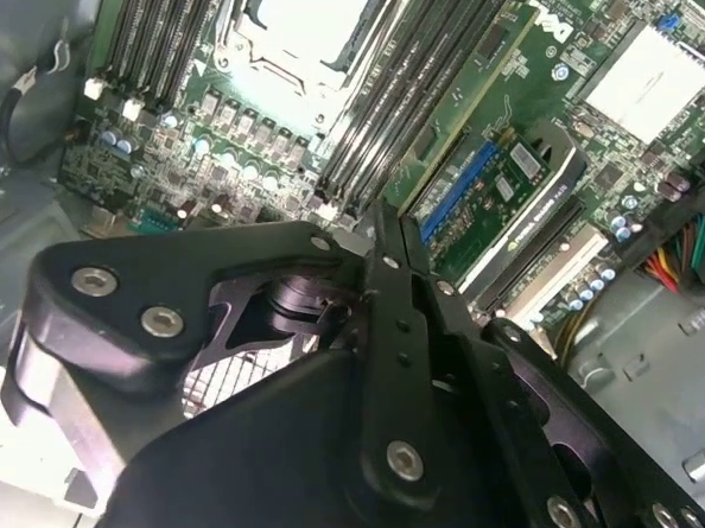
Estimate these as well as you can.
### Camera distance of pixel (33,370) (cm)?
7.4

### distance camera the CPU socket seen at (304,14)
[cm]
21.8

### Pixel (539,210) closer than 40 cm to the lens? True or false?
true

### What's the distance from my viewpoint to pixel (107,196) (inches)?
11.1

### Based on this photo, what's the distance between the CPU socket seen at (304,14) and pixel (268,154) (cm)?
7.6

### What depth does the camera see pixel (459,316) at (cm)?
12.3

